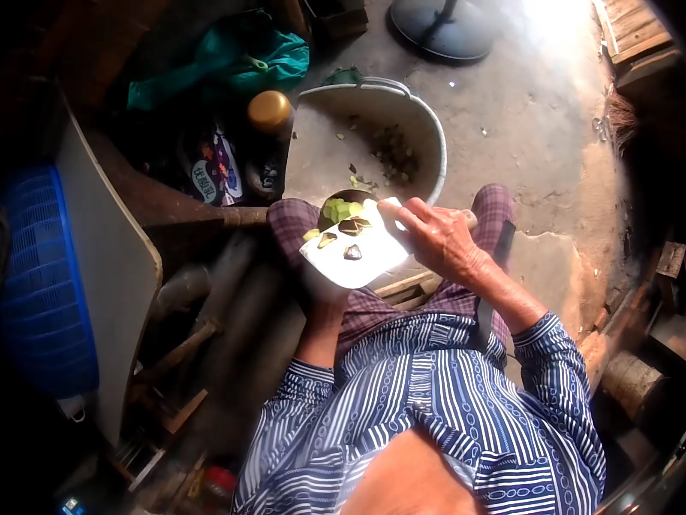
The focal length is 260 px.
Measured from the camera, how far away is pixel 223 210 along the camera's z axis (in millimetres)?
478

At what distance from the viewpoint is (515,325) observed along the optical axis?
0.945 ft

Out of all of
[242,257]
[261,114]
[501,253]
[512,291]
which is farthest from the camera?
[242,257]

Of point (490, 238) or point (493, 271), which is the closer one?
point (493, 271)

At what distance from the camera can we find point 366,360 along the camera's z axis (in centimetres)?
40.0

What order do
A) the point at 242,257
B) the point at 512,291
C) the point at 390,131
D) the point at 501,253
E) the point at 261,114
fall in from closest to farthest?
the point at 512,291 → the point at 501,253 → the point at 261,114 → the point at 390,131 → the point at 242,257

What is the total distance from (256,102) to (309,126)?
17.5cm

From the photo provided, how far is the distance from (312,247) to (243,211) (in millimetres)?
344

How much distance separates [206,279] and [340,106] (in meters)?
0.801

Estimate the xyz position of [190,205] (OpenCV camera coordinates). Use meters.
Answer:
(-0.264, -0.093, 0.396)

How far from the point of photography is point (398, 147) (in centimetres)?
78.6

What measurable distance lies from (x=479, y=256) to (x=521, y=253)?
720 millimetres

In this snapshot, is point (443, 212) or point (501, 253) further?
point (501, 253)

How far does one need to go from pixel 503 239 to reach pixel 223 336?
1.010 metres

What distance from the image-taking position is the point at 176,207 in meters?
0.357

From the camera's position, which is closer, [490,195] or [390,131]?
[490,195]

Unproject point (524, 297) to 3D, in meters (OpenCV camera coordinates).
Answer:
(0.238, 0.051, 0.282)

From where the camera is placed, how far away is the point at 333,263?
0.918 feet

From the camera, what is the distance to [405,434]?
0.192 metres

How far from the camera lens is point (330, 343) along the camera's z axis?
37.2 cm

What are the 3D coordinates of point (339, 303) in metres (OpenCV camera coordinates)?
(-0.005, 0.064, 0.364)

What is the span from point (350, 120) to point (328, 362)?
67.7 cm

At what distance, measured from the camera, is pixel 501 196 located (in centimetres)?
46.8
